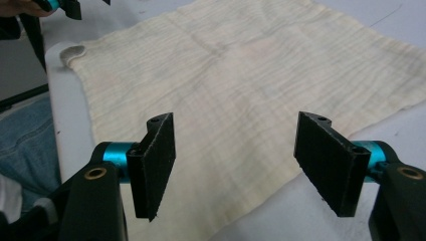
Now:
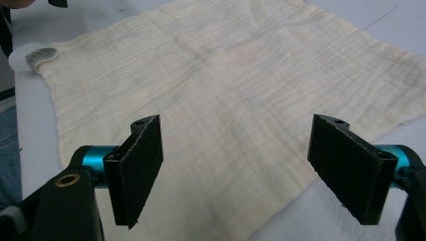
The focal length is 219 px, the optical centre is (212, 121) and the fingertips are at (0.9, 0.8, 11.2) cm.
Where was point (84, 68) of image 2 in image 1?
[111, 63]
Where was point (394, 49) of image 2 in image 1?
[398, 43]
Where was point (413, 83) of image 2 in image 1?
[415, 73]
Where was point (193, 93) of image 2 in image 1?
[211, 83]
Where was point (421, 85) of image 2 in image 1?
[422, 74]
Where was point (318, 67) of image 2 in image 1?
[327, 60]
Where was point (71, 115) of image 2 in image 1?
[102, 103]
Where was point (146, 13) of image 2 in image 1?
[165, 14]
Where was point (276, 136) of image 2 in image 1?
[288, 119]
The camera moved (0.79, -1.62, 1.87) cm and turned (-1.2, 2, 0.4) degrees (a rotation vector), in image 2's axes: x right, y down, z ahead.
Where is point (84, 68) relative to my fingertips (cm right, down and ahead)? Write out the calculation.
In image 1: (111, 63)
Lens distortion: small
Without the rotation = (111, 63) rotated by (1.2, -2, -0.4) degrees = (101, 58)
Disparity in x = 101 − 84 = 17 px
Pixels from centre = 101 − 212 = -111 px
Depth = (focal length × move right − pixels from centre × move ahead) ÷ disparity = (219 × 0.79 − (-111) × 1.87) ÷ 17 = (173.01 − (-207.57)) ÷ 17 = 380.58 ÷ 17 = 22.4 cm
Right of the camera = (x − centre x) × depth ÷ focal length = (84 − 212) × 22.4 ÷ 219 = -13.1 cm
Down from the camera = (y − centre y) × depth ÷ focal length = (68 − 121) × 22.4 ÷ 219 = -5.4 cm
From the fingertips = (right, down, depth) − fingertips = (-13.1, -5.4, 22.4) − (0.9, 0.8, 11.2) = (-14.0, -6.2, 11.2) cm
Would closing now pinch that exact spot? no
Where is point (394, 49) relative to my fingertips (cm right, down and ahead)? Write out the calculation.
In image 1: (398, 43)
Lens distortion: small
Without the rotation = (398, 43) rotated by (1.2, -2, -0.4) degrees = (386, 39)
Disparity in y = 39 − 49 = -10 px
Pixels from centre = 39 − 121 = -82 px
Depth = (focal length × move down − pixels from centre × move ahead) ÷ disparity = (219 × (-1.62) − (-82) × 1.87) ÷ (-10) = (-354.78 − (-153.34)) ÷ (-10) = -201.44 ÷ (-10) = 20.1 cm
Right of the camera ≈ 16.9 cm
Down from the camera ≈ -6.7 cm
From the fingertips = (right, down, depth) − fingertips = (16.9, -6.7, 20.1) − (0.9, 0.8, 11.2) = (16.0, -7.5, 8.9) cm
Would closing now pinch that exact spot? no
